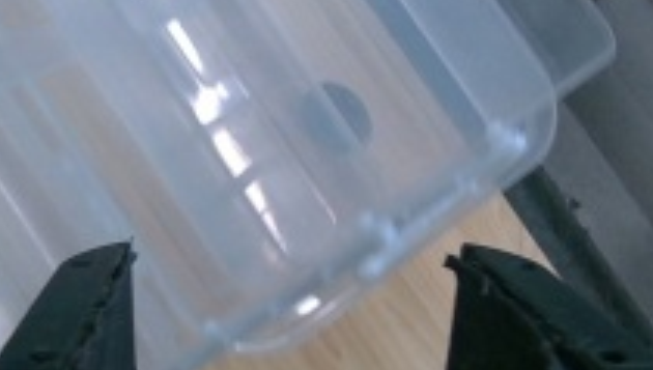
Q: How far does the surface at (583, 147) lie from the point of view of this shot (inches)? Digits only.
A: 59.5
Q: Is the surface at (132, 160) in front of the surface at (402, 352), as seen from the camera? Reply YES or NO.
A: YES.
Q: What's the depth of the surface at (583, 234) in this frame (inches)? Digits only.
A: 55.0
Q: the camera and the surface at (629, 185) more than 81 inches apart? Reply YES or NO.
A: NO.
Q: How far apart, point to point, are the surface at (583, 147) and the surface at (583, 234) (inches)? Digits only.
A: 8.3
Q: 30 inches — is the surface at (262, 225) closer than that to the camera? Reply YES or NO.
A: YES.
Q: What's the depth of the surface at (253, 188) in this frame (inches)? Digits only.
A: 12.6
